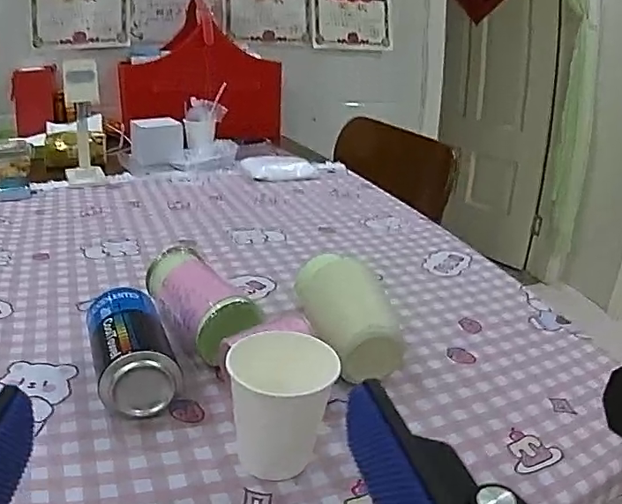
In the real scene, the white paper cup at (282, 413) and the fallen blue can at (132, 356) are separated by 13 centimeters, point to point.
Out of the spot at (427, 409) and the fallen blue can at (132, 356), the one further from the camera is the spot at (427, 409).
Relative to the camera, the white paper cup at (282, 413) sits at a depth of 32 centimeters.
In this image, the depth of the spot at (57, 487) is roughly 32 centimeters.
Comparing the spot at (229, 215) with the spot at (576, 308), the object at greater depth is the spot at (576, 308).
Ranking the spot at (390, 162) and the spot at (138, 337) by depth, the farther comes out as the spot at (390, 162).
The spot at (15, 371) lies at roughly 43 centimeters from the camera.
